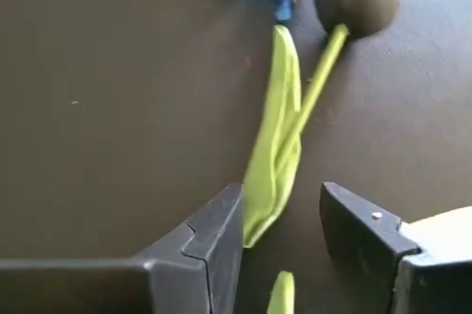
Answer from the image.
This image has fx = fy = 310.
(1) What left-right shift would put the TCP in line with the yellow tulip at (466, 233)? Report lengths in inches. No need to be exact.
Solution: Maybe 3 in right.
